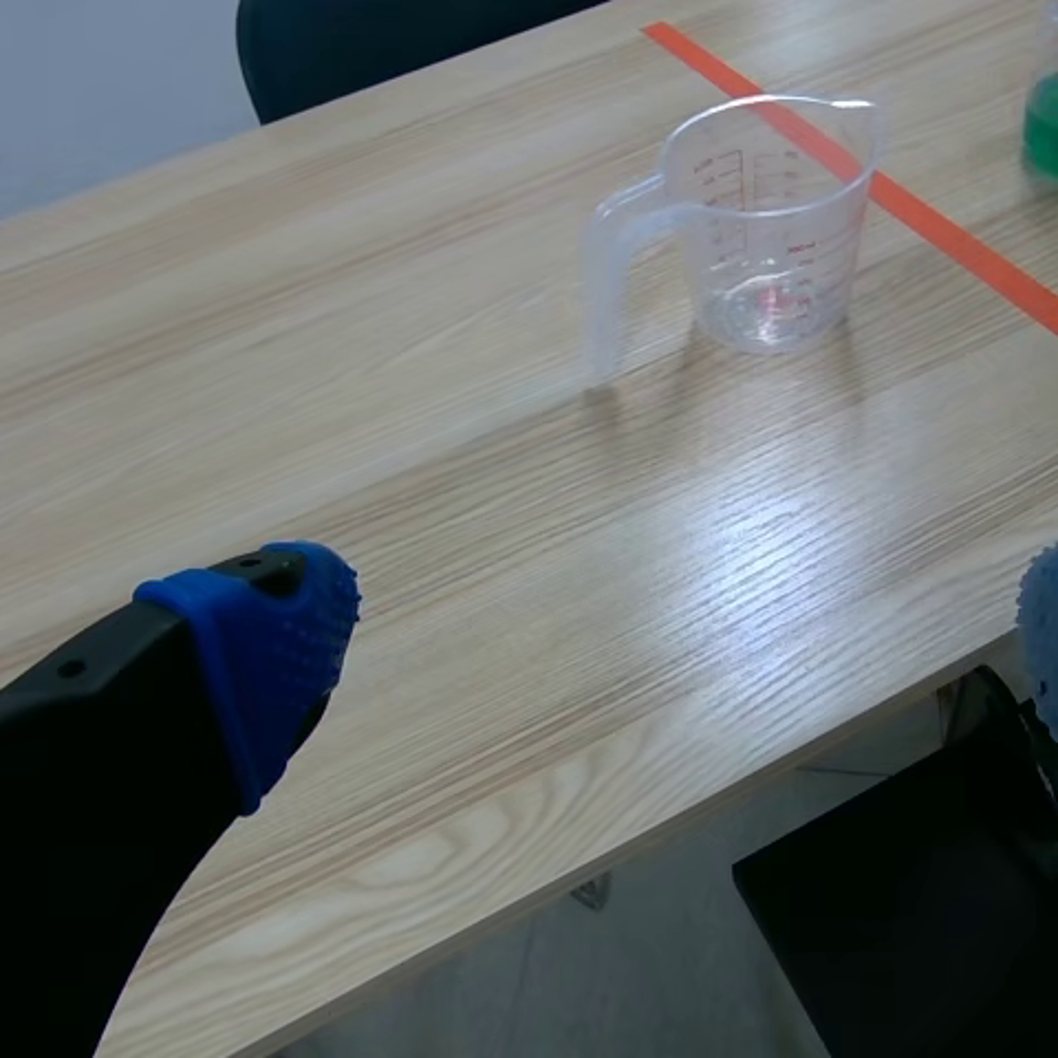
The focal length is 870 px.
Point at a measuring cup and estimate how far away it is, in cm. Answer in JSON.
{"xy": [757, 188], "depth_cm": 41.0}
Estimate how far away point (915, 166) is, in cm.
48.6
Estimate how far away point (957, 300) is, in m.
0.41
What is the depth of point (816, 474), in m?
0.36
